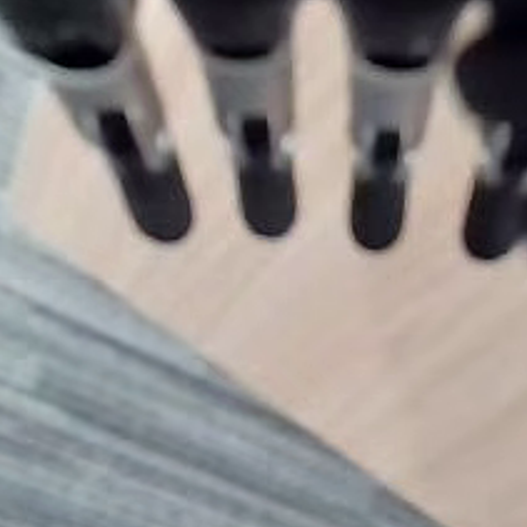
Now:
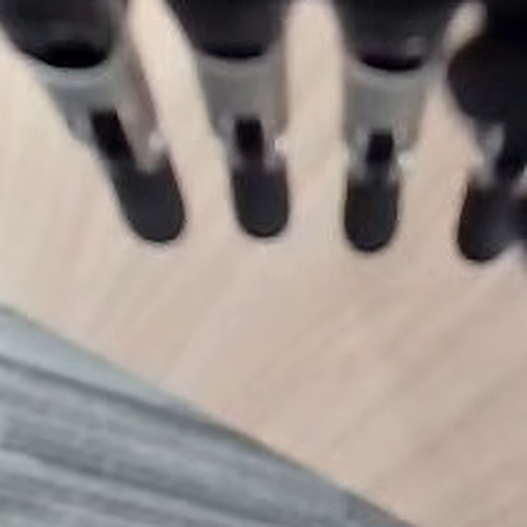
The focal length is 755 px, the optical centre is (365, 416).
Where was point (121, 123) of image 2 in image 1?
on the gripper
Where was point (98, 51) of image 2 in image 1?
on the gripper
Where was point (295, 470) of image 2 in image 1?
[325, 458]
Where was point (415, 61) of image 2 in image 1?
on the gripper
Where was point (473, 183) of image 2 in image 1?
on the gripper
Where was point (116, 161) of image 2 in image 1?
on the gripper
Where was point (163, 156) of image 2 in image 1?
on the gripper
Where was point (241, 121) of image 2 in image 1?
on the gripper
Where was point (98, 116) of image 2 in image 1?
on the gripper
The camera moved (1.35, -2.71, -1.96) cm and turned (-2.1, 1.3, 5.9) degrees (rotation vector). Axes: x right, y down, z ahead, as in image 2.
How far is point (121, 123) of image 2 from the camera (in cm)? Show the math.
Same point in image 1: it moves with the camera, so can't triangulate
Estimated depth ≈ 11.4 cm
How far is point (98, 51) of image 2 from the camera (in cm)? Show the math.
Same point in image 1: it moves with the camera, so can't triangulate
Estimated depth ≈ 9.3 cm
